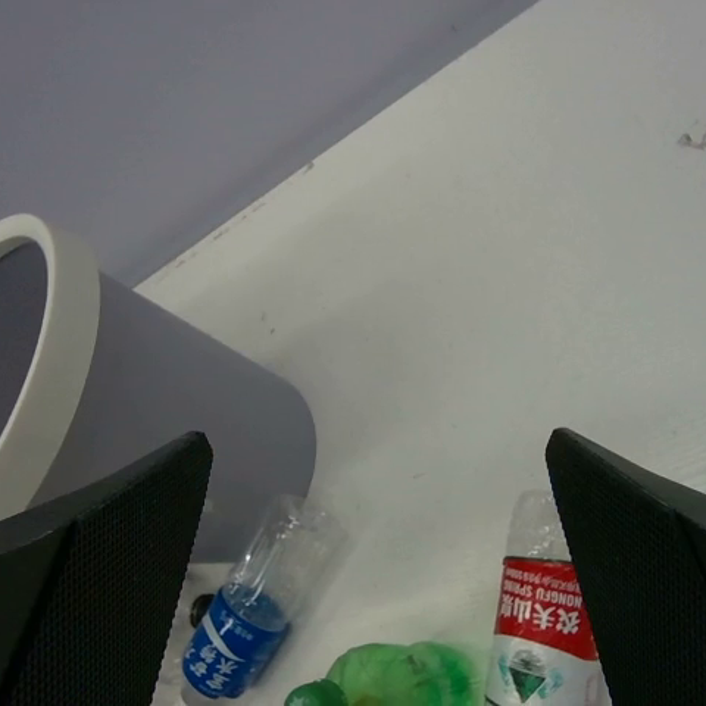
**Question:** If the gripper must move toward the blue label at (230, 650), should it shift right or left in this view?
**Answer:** left

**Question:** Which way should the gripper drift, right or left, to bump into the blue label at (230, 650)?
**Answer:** left

